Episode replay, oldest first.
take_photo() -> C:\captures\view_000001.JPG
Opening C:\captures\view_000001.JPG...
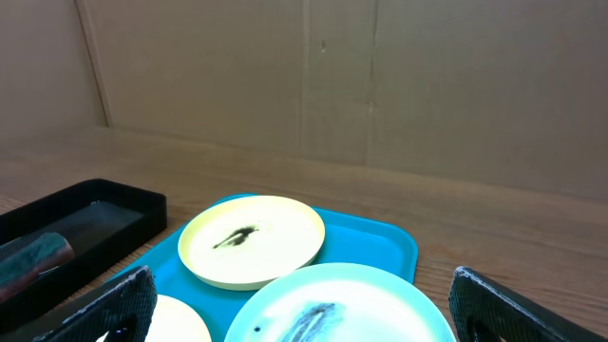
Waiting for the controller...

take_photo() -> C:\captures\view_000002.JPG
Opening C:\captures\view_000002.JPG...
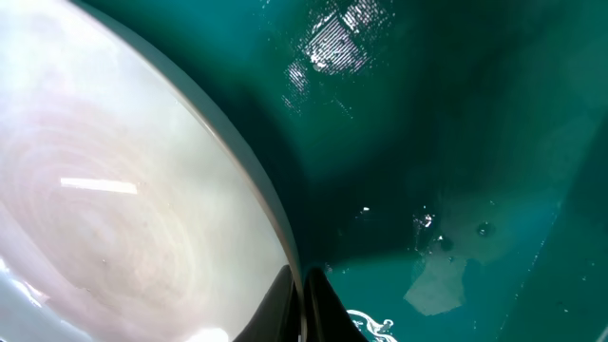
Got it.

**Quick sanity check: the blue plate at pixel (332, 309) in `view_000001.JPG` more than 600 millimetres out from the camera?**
No.

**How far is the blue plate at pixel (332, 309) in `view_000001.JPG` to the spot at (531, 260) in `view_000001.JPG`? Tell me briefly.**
About 257 millimetres.

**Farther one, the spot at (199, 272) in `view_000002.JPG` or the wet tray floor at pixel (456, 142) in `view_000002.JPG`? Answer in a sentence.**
The spot at (199, 272) in `view_000002.JPG` is further.

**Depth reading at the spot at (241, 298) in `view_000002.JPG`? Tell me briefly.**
111 millimetres.

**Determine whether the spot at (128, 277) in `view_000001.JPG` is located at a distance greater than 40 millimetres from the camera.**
Yes.

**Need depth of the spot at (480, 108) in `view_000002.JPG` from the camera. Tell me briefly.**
About 68 millimetres.

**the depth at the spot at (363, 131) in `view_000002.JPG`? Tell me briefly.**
Maybe 77 millimetres.

